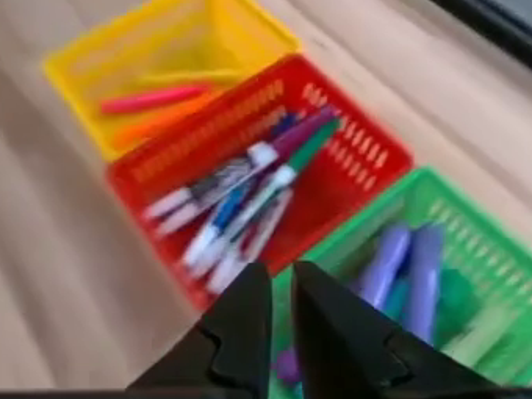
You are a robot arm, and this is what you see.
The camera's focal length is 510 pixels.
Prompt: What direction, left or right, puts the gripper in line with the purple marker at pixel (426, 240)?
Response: Right

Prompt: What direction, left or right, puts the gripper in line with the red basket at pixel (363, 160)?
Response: Right

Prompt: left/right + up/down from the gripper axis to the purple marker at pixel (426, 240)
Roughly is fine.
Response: 10 centimeters right, 7 centimeters down

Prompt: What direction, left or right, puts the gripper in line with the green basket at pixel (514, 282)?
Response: Right

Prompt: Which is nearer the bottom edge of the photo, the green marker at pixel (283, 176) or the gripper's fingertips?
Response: The gripper's fingertips

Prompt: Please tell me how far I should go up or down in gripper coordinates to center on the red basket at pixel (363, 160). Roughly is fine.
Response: 4 centimeters down

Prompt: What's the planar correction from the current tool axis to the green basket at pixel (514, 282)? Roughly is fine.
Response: 14 centimeters right, 9 centimeters down

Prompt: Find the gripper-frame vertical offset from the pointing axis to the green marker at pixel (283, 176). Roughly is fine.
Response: 5 centimeters down

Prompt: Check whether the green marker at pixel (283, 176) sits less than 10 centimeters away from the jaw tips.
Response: No

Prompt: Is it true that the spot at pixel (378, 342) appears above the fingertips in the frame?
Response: No

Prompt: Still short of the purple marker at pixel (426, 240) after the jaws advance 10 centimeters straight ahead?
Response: Yes

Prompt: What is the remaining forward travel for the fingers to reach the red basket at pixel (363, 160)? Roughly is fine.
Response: 22 centimeters

